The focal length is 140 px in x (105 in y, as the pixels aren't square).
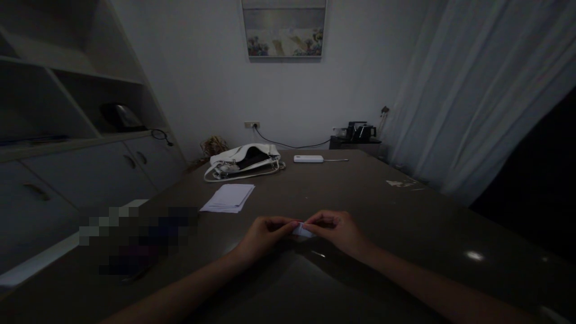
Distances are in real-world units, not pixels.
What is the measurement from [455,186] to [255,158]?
3.583 feet

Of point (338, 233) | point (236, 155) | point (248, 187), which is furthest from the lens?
point (236, 155)

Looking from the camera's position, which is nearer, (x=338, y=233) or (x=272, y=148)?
(x=338, y=233)

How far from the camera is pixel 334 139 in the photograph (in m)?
1.51

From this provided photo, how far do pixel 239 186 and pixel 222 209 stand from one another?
0.14 metres

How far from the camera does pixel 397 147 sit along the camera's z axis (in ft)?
4.67

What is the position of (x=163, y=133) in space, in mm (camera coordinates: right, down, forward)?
(-988, -314, 1112)

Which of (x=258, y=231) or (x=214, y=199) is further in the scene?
(x=214, y=199)

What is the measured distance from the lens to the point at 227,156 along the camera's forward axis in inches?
25.19

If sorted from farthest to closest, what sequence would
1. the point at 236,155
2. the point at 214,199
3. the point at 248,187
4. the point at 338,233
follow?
the point at 236,155
the point at 248,187
the point at 214,199
the point at 338,233

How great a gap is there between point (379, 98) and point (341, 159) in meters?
1.18

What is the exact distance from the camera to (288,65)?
48.62 inches

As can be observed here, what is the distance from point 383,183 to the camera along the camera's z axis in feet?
2.21

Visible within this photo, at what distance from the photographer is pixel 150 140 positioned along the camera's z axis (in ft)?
3.42

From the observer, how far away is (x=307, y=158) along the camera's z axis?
2.353 ft

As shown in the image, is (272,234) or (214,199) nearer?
(272,234)

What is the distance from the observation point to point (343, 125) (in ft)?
4.99

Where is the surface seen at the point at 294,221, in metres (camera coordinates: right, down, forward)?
(0.006, 0.144, 0.268)

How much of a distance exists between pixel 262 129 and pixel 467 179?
160.5cm

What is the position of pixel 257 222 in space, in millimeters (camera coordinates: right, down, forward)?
(-60, 140, 254)

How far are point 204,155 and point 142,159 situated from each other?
0.51 m

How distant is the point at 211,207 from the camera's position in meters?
0.38

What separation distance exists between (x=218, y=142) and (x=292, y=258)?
1.34 metres
